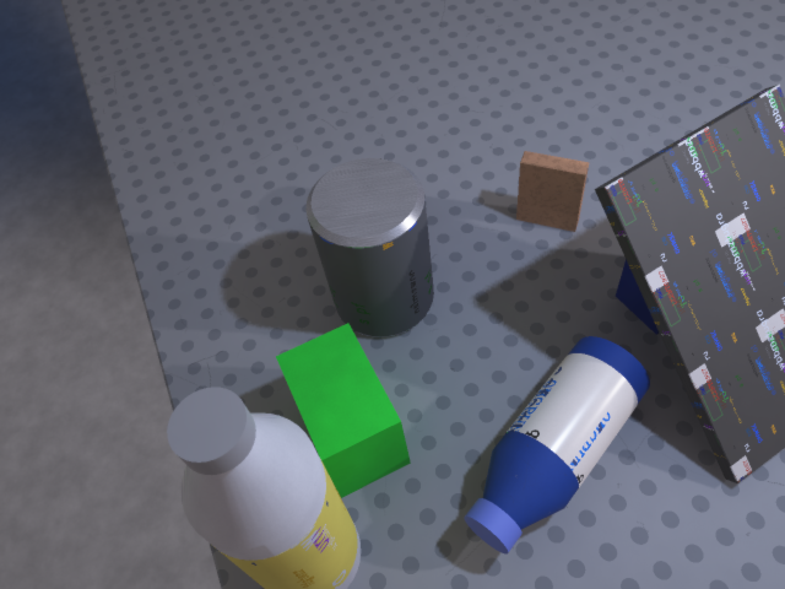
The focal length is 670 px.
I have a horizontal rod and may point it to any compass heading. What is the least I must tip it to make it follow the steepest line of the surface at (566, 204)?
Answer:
90 deg
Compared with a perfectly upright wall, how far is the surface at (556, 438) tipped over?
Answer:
83 deg
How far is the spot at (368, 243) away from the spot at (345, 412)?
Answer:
10 centimetres
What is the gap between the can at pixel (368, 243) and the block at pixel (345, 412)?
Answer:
3 centimetres
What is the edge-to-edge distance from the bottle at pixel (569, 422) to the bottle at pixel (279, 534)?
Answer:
6 centimetres
